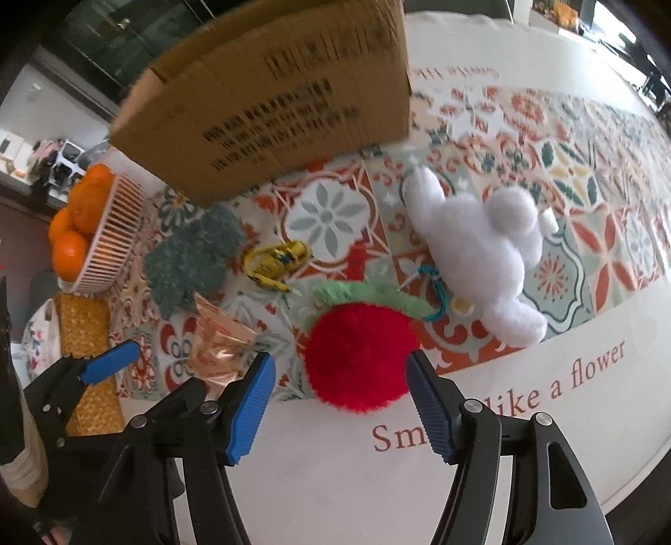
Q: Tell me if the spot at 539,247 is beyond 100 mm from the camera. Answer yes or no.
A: Yes
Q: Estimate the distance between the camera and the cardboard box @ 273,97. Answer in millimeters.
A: Approx. 140 mm
